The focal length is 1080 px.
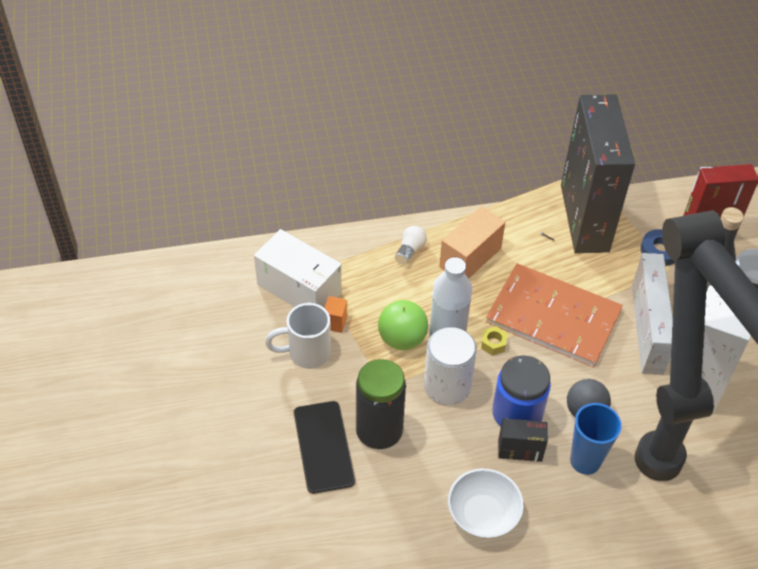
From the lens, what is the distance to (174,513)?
1.554 meters

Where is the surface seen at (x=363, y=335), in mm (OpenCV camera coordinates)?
(-25, 82, 1753)

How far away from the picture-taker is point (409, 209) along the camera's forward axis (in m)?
3.169

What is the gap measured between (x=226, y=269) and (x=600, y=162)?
2.106ft

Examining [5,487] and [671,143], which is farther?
[671,143]

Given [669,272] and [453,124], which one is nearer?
[669,272]

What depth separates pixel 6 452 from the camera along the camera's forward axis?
1610mm

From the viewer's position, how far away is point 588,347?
1.727m

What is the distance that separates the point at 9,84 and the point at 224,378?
3.917 ft

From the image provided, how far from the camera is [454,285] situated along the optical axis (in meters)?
1.630

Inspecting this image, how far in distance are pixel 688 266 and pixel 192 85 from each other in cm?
241.3

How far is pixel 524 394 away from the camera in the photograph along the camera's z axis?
1.563m

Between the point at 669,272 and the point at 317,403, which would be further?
the point at 669,272

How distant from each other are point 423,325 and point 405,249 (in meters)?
0.179

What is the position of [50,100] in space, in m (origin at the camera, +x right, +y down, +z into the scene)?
(-1.040, -0.581, 3.429)

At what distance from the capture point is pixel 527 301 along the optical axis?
1783 mm

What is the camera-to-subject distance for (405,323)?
168.2 cm
